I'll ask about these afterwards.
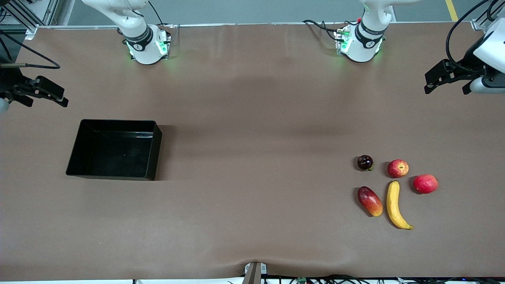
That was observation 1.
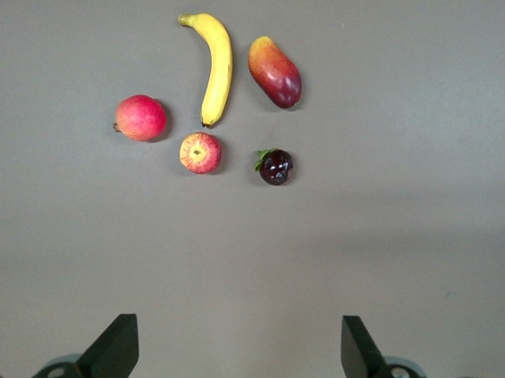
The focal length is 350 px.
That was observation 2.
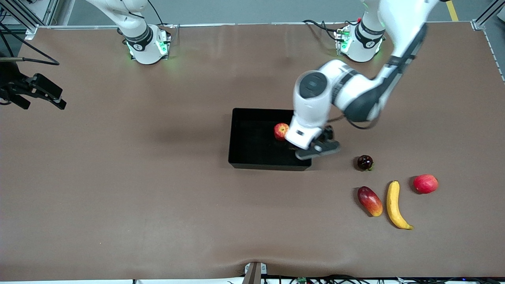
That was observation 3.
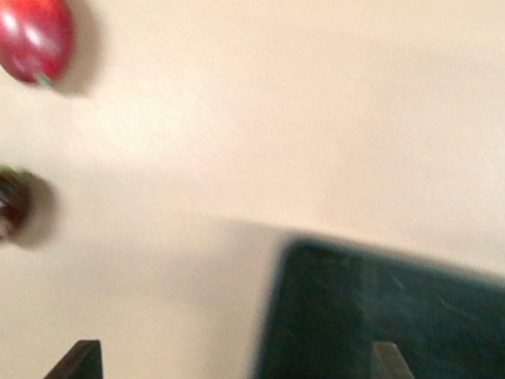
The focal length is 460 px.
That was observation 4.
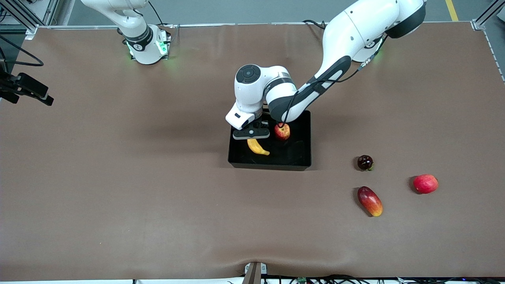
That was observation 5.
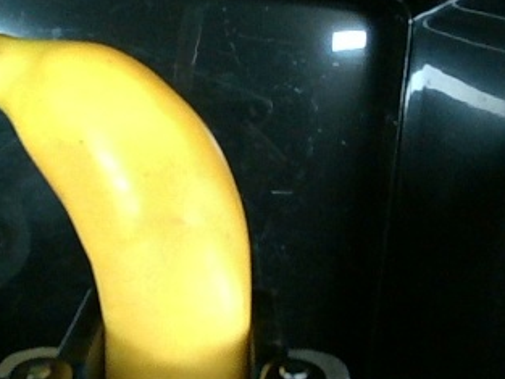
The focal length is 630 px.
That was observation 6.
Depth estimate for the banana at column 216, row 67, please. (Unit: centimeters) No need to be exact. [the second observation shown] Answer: 58 cm
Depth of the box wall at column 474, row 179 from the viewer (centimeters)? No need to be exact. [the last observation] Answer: 19 cm
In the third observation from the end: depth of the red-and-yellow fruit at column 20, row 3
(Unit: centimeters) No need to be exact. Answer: 32 cm
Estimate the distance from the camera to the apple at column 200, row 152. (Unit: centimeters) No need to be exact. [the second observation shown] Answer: 57 cm
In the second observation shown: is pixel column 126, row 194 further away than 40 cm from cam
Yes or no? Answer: yes
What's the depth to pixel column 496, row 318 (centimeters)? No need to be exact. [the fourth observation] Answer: 32 cm
